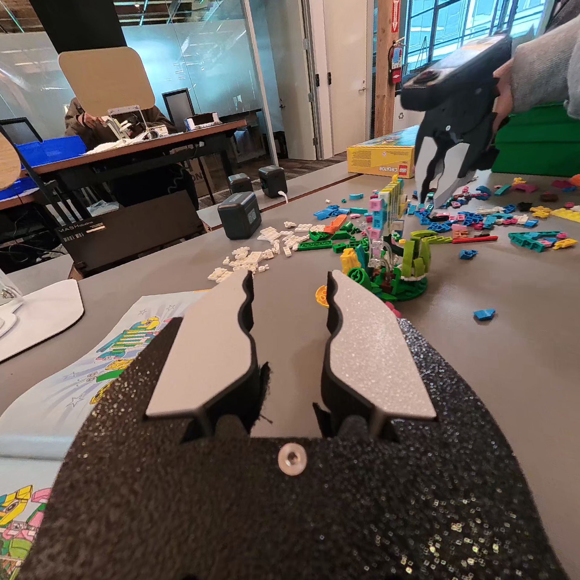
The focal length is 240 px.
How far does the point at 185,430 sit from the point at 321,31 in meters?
5.157

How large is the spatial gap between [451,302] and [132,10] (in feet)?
13.714

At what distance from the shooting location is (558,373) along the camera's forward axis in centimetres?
15.9

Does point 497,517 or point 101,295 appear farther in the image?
point 101,295

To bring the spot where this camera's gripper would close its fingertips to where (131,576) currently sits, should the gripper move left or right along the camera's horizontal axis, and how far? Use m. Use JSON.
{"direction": "left", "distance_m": 0.024}

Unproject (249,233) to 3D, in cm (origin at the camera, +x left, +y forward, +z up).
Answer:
(6.9, 41.6, 9.6)

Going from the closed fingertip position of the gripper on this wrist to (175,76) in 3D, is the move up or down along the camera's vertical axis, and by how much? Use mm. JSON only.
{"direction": "up", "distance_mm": 2574}

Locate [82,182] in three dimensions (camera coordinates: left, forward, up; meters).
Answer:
(1.105, 1.292, 0.574)

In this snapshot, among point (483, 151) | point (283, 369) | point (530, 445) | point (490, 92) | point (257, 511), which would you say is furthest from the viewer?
point (483, 151)

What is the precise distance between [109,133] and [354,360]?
7.475 ft

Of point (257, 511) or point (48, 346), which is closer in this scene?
point (257, 511)

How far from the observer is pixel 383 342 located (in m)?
0.082

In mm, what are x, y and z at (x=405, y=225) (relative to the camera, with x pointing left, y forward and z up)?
(-171, 361, 96)

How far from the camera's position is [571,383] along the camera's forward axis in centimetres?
15.2

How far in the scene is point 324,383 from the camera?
75 millimetres

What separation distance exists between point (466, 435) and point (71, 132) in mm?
2435

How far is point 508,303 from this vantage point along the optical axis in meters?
0.212

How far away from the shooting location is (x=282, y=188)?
58.2cm

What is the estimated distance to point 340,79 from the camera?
403.0 cm

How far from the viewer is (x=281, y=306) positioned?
0.858 ft

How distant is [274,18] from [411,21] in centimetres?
240.4

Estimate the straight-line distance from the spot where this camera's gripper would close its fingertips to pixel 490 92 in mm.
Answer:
331

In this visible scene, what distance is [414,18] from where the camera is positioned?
4.131 m

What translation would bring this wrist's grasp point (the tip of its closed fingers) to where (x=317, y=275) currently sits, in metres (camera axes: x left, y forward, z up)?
(-0.033, 0.153, 0.008)

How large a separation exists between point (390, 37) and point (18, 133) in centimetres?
363.8

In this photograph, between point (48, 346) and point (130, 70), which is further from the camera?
point (130, 70)

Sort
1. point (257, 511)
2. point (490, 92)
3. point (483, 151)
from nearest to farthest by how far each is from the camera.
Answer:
point (257, 511), point (490, 92), point (483, 151)
